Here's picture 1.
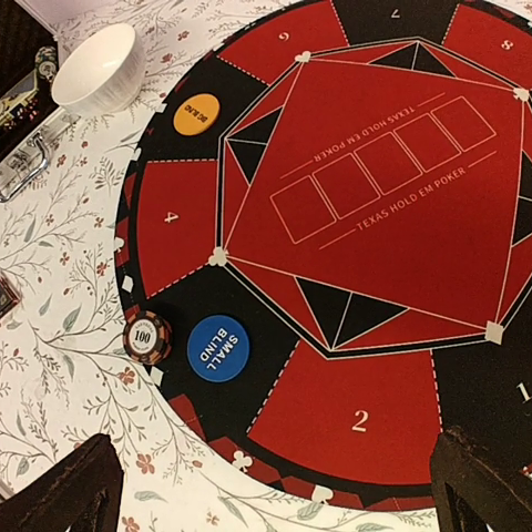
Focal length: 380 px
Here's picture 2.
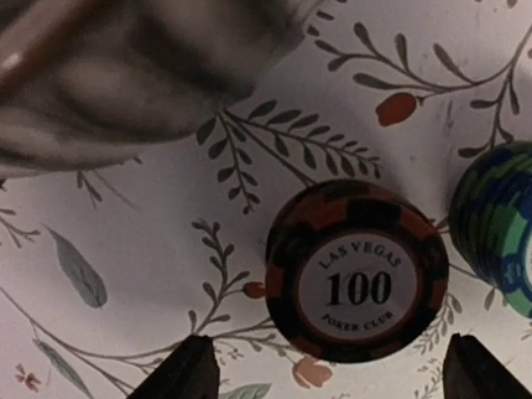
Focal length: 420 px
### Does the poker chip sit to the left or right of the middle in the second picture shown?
right

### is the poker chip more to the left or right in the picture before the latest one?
left

